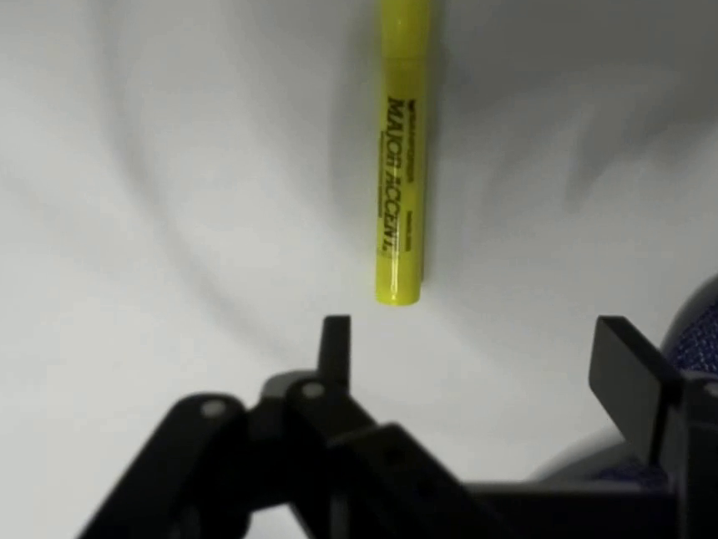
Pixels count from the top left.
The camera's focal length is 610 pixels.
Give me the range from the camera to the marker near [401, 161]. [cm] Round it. 22
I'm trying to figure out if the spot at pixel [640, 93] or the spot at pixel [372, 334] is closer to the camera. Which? spot at pixel [640, 93]
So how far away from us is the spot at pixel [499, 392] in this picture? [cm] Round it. 27
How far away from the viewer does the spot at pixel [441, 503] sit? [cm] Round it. 8
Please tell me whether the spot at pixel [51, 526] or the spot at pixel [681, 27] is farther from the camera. spot at pixel [51, 526]
